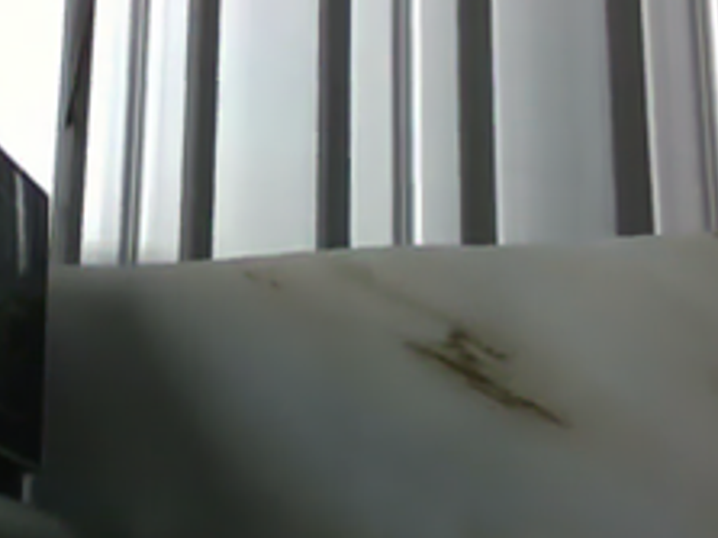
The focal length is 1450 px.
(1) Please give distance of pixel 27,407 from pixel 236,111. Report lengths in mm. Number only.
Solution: 114
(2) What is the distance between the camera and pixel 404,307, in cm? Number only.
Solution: 40.7
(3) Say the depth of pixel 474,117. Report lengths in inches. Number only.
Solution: 16.7
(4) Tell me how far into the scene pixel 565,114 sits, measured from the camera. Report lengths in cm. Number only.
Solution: 42.1
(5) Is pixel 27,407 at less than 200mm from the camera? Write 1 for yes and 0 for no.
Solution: 0
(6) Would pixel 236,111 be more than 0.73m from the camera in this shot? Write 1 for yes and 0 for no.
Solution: 0
